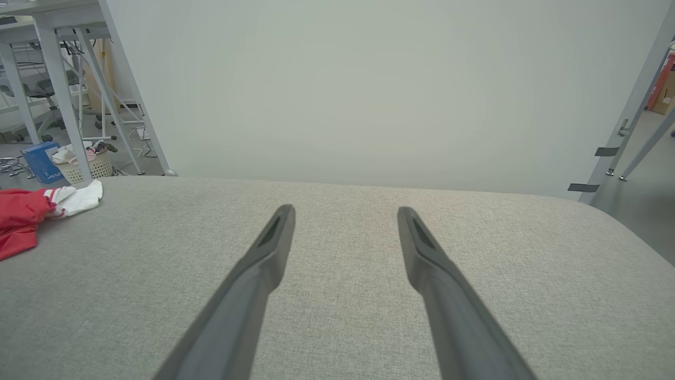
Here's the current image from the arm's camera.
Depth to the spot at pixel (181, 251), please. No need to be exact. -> roughly 32 centimetres
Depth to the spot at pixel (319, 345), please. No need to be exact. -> roughly 22 centimetres
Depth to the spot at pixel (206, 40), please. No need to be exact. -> roughly 60 centimetres
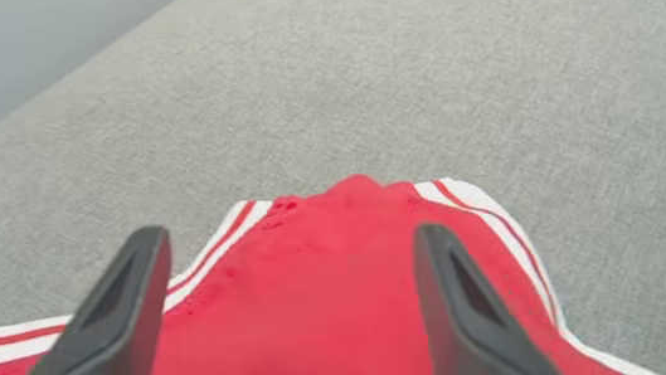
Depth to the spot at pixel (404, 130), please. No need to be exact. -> roughly 33 centimetres
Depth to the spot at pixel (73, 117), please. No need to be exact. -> roughly 36 centimetres
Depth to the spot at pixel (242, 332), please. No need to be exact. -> roughly 20 centimetres
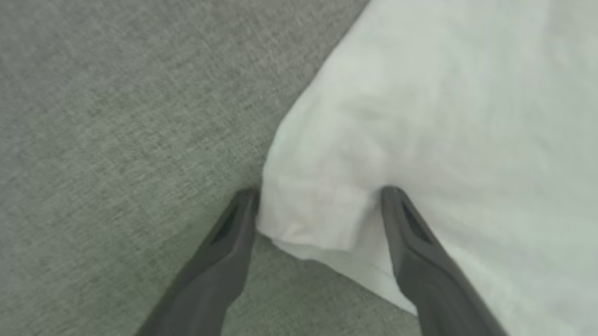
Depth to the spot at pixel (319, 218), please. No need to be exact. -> roughly 9 centimetres
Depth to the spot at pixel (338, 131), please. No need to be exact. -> roughly 9 centimetres
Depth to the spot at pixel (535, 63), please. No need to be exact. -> roughly 8 centimetres
